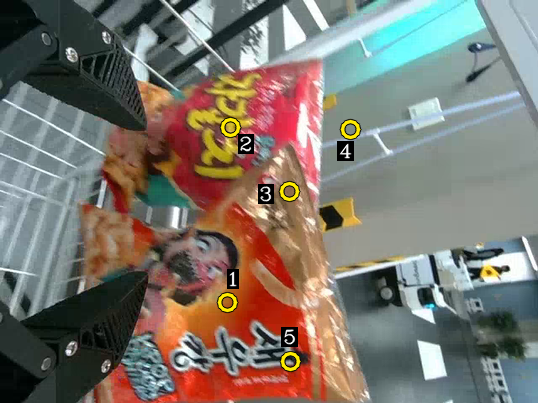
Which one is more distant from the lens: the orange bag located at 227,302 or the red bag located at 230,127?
Of the two, the orange bag located at 227,302 and the red bag located at 230,127, the farther is the red bag.
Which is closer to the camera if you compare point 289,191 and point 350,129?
The nearer to the camera, of point 289,191 and point 350,129, is point 289,191.
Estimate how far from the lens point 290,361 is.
The camera's distance to point 290,361 comes out to 20.5cm.
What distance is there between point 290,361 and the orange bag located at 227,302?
The distance of point 290,361 from the orange bag located at 227,302 is about 5.5cm.
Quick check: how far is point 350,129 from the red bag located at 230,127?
The direct distance between point 350,129 and the red bag located at 230,127 works out to 136.8cm.
